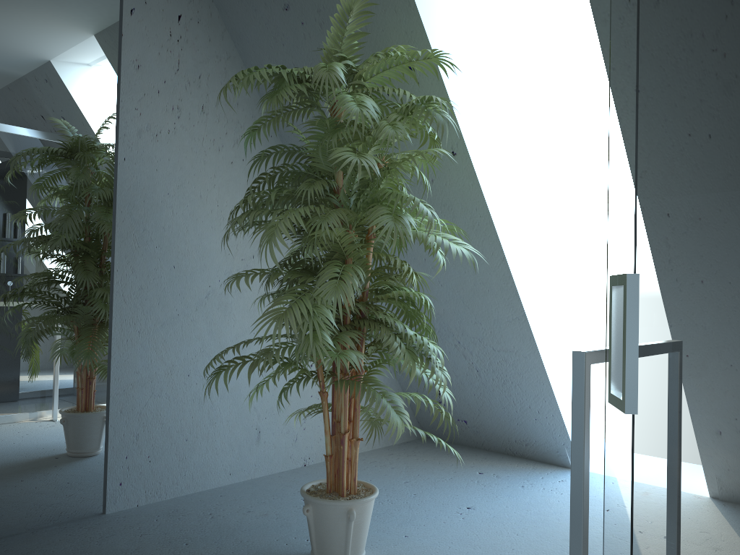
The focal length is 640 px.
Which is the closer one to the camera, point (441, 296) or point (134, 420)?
point (134, 420)

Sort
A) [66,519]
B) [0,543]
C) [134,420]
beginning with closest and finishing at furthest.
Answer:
[0,543], [66,519], [134,420]

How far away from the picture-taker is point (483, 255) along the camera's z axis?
311 cm

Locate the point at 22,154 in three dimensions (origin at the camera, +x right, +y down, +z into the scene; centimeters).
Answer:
(-137, -49, 252)

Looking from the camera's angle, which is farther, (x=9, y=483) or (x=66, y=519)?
(x=66, y=519)

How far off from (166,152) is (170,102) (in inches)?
9.4

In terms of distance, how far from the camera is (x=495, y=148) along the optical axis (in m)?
2.97

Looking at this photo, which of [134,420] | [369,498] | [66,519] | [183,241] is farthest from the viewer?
[183,241]

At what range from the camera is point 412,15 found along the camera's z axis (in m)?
2.58

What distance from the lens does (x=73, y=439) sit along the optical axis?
2670 millimetres

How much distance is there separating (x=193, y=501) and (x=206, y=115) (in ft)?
5.99

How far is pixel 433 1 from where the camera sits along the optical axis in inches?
103

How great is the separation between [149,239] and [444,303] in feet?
5.09

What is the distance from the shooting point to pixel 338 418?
232cm

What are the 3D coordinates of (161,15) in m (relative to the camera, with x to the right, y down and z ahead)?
(-0.96, -1.21, 2.95)

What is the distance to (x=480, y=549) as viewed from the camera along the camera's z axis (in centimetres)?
246

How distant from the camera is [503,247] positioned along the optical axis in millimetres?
3022

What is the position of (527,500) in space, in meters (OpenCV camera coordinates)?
(0.76, 1.07, 3.08)

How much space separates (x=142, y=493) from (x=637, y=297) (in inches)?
107

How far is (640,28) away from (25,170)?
2462mm

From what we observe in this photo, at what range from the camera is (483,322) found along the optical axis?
11.1 feet

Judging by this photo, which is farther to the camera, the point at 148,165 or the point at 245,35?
the point at 245,35

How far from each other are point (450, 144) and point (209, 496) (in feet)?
6.50
